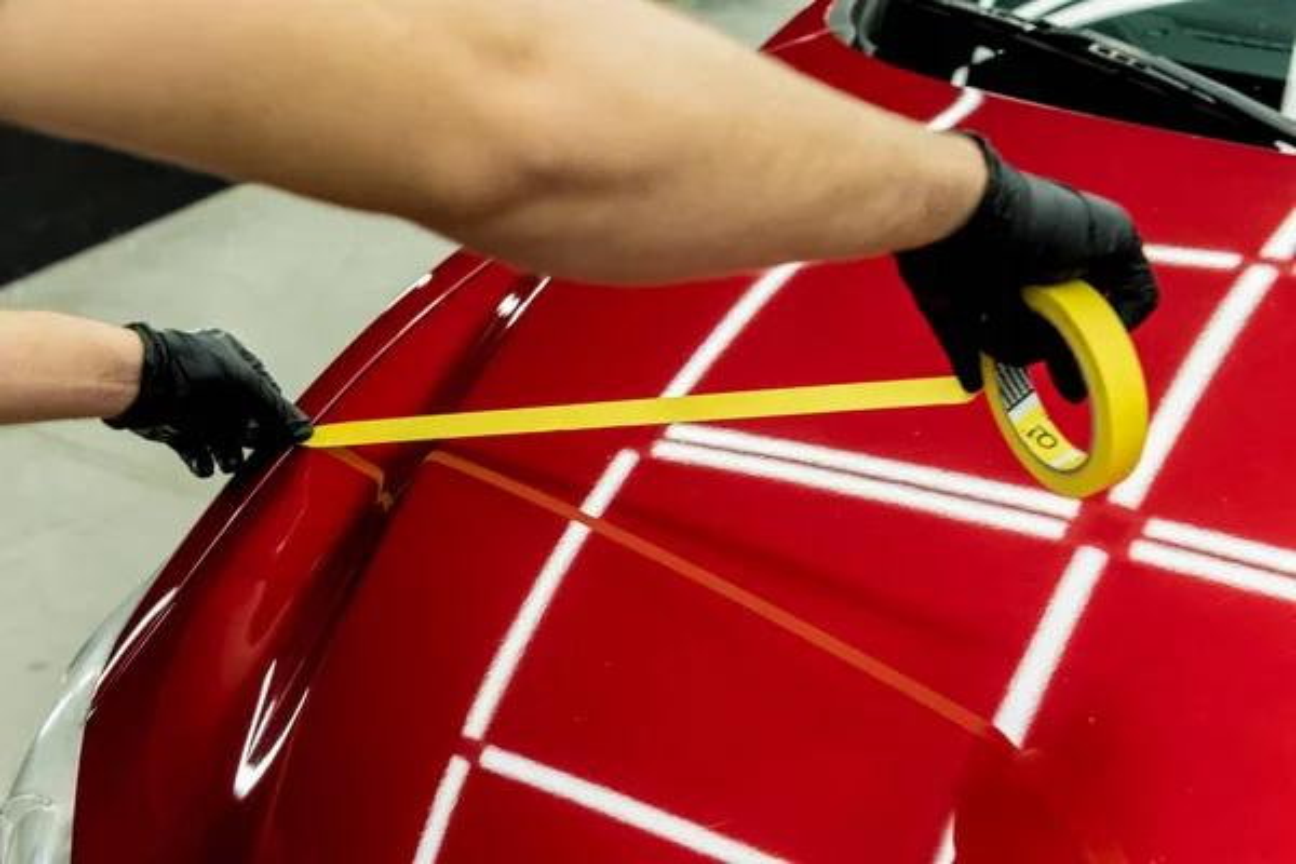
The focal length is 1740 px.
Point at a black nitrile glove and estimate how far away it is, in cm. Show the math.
Position in the image: (1018, 262)
Edge pixels: (923, 314), (1135, 230)
Apparent span = √((1135 - 923)² + (314 - 230)²) = 228 px
True span ≈ 11.5 cm
Depth = focal length × true span / apparent span = 1740 × 11.5 / 228 = 87.8 cm
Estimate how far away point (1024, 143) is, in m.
1.167
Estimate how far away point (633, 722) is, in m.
0.901
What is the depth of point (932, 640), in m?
0.903
